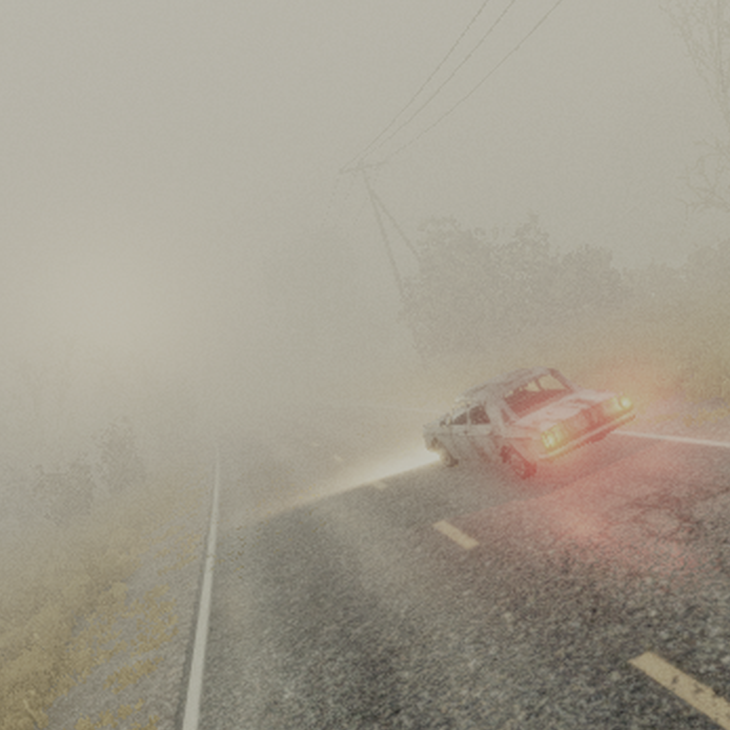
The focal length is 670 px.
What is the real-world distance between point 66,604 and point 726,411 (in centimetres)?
1376

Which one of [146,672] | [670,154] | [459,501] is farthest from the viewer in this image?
[670,154]

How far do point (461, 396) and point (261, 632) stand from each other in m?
5.01

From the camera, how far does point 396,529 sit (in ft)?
33.8

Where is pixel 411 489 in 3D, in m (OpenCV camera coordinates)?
(0.87, 2.27, 12.32)

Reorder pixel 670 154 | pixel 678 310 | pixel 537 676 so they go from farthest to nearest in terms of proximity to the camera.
pixel 670 154, pixel 678 310, pixel 537 676

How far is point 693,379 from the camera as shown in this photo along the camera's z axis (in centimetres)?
1239

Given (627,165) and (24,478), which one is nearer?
(24,478)

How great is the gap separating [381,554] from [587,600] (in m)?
3.90

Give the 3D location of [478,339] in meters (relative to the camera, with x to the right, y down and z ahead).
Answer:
(5.76, -1.26, 33.67)

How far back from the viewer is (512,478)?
1059cm

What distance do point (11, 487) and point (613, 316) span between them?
32.8 m

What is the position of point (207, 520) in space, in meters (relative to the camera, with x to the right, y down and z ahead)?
(-4.29, 4.27, 18.61)

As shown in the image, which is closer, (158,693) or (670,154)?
(158,693)

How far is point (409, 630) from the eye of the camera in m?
6.83

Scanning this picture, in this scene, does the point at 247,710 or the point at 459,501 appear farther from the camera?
the point at 459,501

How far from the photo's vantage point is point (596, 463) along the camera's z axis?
9.82 m

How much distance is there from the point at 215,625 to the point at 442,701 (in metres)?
5.06

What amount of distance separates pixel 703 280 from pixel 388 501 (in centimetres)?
2129

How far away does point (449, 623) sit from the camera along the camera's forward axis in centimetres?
661

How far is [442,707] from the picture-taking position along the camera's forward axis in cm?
529
